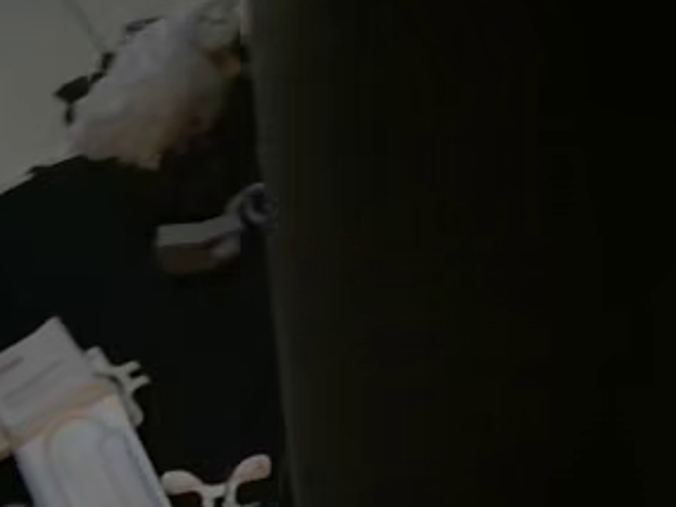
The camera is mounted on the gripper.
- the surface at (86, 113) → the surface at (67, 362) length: 138 millimeters
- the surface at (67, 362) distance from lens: 505 millimeters
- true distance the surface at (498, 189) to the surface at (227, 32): 548 millimeters
